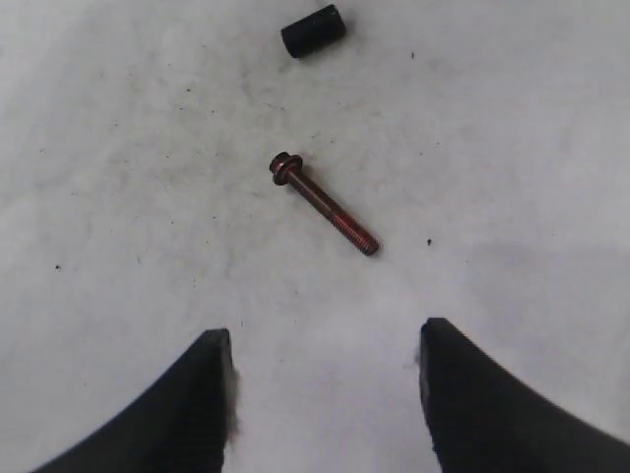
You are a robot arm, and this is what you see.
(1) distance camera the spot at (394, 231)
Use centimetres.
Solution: 23.2 cm.
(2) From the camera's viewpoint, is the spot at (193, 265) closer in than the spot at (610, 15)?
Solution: No.
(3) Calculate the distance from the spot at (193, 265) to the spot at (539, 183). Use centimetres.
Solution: 18.1 cm.
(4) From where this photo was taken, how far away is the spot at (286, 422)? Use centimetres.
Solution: 22.8 cm.
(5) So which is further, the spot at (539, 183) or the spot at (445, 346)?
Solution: The spot at (539, 183).
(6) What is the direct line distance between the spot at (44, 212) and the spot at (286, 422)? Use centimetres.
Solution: 21.6 cm.
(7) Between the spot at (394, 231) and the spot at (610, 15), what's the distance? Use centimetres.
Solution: 13.7 cm.
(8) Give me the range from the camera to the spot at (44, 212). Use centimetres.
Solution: 32.2 cm.
